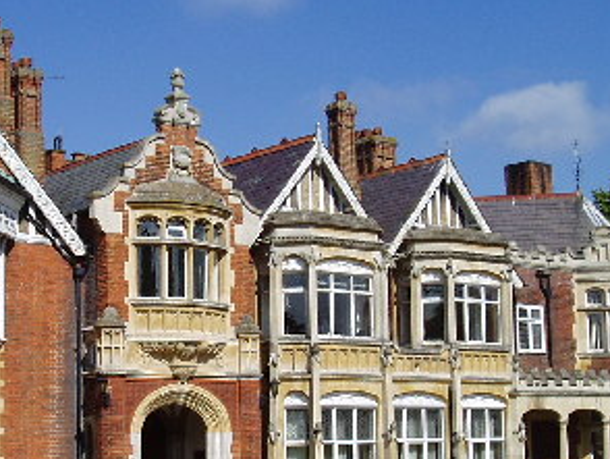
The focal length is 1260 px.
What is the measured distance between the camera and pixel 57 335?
31.6 meters

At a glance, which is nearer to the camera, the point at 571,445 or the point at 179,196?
the point at 179,196

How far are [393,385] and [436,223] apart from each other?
551cm

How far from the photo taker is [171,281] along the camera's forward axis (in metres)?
32.3

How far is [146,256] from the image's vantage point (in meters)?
32.1

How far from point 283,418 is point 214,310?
377 cm

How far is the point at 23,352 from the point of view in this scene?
30946 millimetres

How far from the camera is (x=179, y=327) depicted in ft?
105

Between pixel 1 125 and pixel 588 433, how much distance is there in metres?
23.5

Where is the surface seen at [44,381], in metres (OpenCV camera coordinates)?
(-6.55, 3.80, 31.15)

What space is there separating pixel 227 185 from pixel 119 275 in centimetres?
425

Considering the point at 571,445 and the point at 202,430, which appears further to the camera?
the point at 571,445

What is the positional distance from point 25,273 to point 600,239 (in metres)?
23.2

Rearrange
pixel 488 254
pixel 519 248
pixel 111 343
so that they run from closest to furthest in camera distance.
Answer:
pixel 111 343
pixel 488 254
pixel 519 248

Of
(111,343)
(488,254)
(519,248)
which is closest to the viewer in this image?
(111,343)

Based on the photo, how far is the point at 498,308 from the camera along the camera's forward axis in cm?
3949

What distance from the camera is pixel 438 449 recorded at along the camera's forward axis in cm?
3754

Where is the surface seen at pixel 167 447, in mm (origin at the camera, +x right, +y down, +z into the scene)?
(-3829, 6061, 34578)

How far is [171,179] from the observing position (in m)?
32.8

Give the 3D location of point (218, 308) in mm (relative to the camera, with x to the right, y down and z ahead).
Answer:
(-2240, 2050, 32714)

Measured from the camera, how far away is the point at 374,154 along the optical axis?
4603cm

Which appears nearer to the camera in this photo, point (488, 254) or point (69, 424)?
point (69, 424)

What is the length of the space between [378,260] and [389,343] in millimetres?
2422
